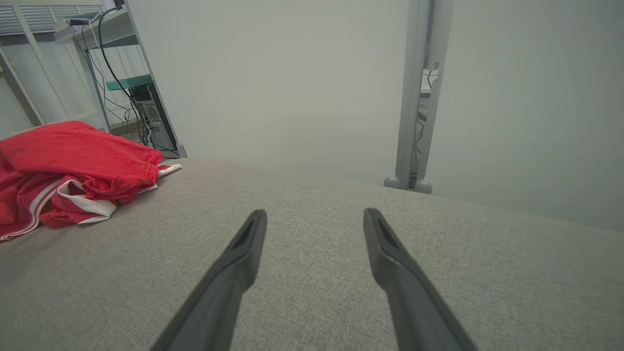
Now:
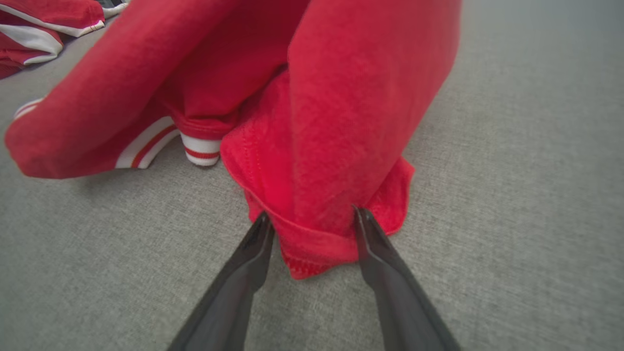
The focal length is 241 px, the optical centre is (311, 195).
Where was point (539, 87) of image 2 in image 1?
[521, 321]
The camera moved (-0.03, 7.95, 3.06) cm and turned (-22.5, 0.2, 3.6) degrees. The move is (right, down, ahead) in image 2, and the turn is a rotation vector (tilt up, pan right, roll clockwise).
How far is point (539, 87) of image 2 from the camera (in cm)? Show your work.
Match in image 1: (521, 321)
Lens distortion: too large to triangulate
Depth by eye: about 14.8 cm
